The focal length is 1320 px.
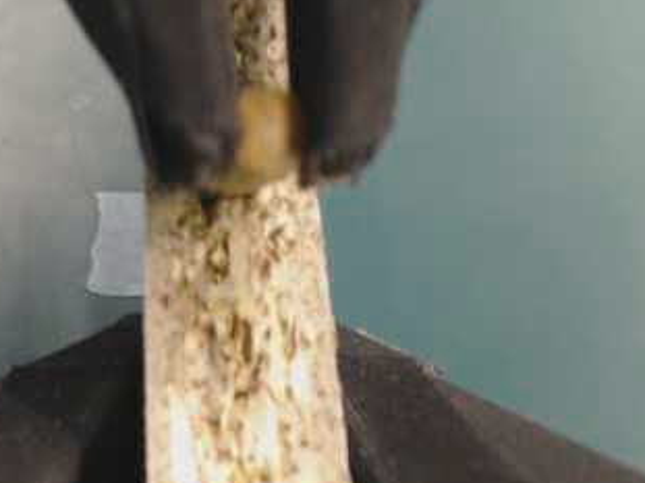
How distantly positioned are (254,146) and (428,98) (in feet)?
0.357

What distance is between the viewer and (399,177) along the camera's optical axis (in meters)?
0.192

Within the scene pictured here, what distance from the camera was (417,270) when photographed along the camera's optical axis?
18.3 cm

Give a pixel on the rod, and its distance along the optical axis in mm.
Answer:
(260, 133), 94 mm

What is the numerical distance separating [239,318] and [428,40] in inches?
3.96

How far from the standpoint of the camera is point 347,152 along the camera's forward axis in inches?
3.67

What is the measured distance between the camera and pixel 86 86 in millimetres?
198

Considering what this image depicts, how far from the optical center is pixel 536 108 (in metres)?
0.201

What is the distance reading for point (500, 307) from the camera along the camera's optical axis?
0.180m

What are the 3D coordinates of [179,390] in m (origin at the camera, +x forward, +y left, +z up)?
(0.112, 0.012, -0.013)

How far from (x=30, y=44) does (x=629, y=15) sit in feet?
0.305

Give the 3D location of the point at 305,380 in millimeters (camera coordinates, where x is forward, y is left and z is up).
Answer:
(114, 1, -12)

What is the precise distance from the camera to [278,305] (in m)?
0.117

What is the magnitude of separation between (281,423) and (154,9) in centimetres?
4.1

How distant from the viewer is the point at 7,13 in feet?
0.672
